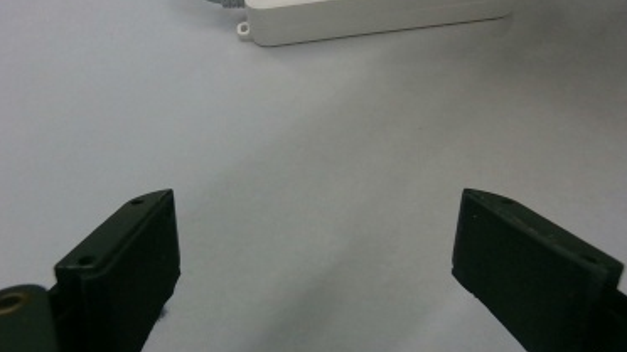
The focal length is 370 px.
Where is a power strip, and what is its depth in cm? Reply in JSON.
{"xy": [299, 10], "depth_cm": 21.2}
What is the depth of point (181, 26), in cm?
25.7
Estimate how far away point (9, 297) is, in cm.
6.3
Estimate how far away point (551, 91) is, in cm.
19.4
